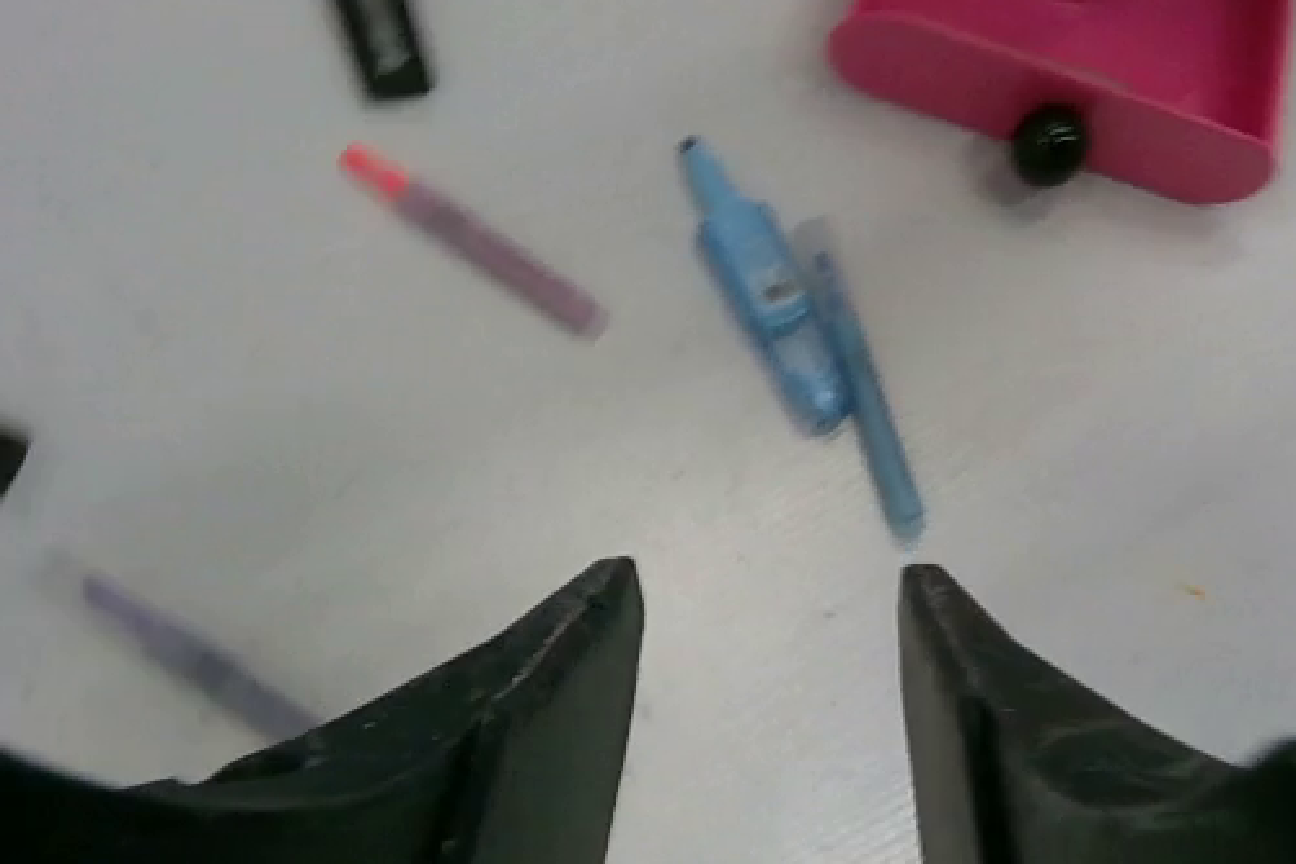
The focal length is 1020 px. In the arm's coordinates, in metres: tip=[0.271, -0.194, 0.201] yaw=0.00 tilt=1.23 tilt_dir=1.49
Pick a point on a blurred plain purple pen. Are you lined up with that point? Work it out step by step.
Blurred plain purple pen: pixel (192, 648)
Spot straight below the gripper: (654, 711)
Offset right in the picture ≈ -0.134 m
Offset up in the picture ≈ 0.013 m
Picture right, in the arm's axes = (cos(yaw), sin(yaw)) = (cos(0.00), sin(0.00)) = (1.000, 0.000)
Picture up, in the arm's axes = (-sin(yaw), cos(yaw)) = (0.000, 1.000)
Move = offset right × picture right + offset up × picture up = -0.134 × (1.000, 0.000) + 0.013 × (0.000, 1.000) = (-0.134, 0.013) m
Goal = tip + move = (0.271, -0.194) + (-0.134, 0.013) = (0.137, -0.181) m
Distance to move = √((-0.134)² + 0.013²) = 0.135 m
Lined up (within 0.02 m)? 0.135 ≥ 0.02, so no
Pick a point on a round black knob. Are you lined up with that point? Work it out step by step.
Round black knob: pixel (1046, 146)
Spot straight below the gripper: (654, 711)
Offset right in the picture ≈ 0.127 m
Offset up in the picture ≈ 0.201 m
Picture right, in the arm's axes = (cos(yaw), sin(yaw)) = (cos(0.00), sin(0.00)) = (1.000, 0.000)
Picture up, in the arm's axes = (-sin(yaw), cos(yaw)) = (0.000, 1.000)
Move = offset right × picture right + offset up × picture up = 0.127 × (1.000, 0.000) + 0.201 × (0.000, 1.000) = (0.127, 0.201) m
Goal = tip + move = (0.271, -0.194) + (0.127, 0.201) = (0.398, 0.007) m
Distance to move = √(0.127² + 0.201²) = 0.238 m
Lined up (within 0.02 m)? 0.238 ≥ 0.02, so no
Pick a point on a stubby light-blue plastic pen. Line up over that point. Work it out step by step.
Stubby light-blue plastic pen: pixel (766, 306)
Spot straight below the gripper: (654, 711)
Offset right in the picture ≈ 0.029 m
Offset up in the picture ≈ 0.135 m
Picture right, in the arm's axes = (cos(yaw), sin(yaw)) = (cos(0.00), sin(0.00)) = (1.000, 0.000)
Picture up, in the arm's axes = (-sin(yaw), cos(yaw)) = (0.000, 1.000)
Move = offset right × picture right + offset up × picture up = 0.029 × (1.000, 0.000) + 0.135 × (0.000, 1.000) = (0.029, 0.135) m
Goal = tip + move = (0.271, -0.194) + (0.029, 0.135) = (0.300, -0.059) m
Distance to move = √(0.029² + 0.135²) = 0.138 m
Lined up already (within 0.02 m)? 0.138 ≥ 0.02, so no
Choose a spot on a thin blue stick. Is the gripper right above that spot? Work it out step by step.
Thin blue stick: pixel (865, 404)
Spot straight below the gripper: (654, 711)
Offset right in the picture ≈ 0.066 m
Offset up in the picture ≈ 0.105 m
Picture right, in the arm's axes = (cos(yaw), sin(yaw)) = (cos(0.00), sin(0.00)) = (1.000, 0.000)
Picture up, in the arm's axes = (-sin(yaw), cos(yaw)) = (0.000, 1.000)
Move = offset right × picture right + offset up × picture up = 0.066 × (1.000, 0.000) + 0.105 × (0.000, 1.000) = (0.066, 0.105) m
Goal = tip + move = (0.271, -0.194) + (0.066, 0.105) = (0.337, -0.089) m
Distance to move = √(0.066² + 0.105²) = 0.124 m
Lined up (within 0.02 m)? 0.124 ≥ 0.02, so no
